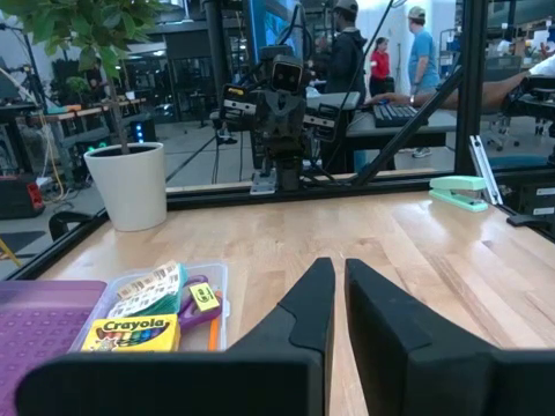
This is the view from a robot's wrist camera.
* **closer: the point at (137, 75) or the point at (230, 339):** The point at (230, 339).
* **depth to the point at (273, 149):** 74.1 cm.
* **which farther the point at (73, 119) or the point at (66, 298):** The point at (73, 119).
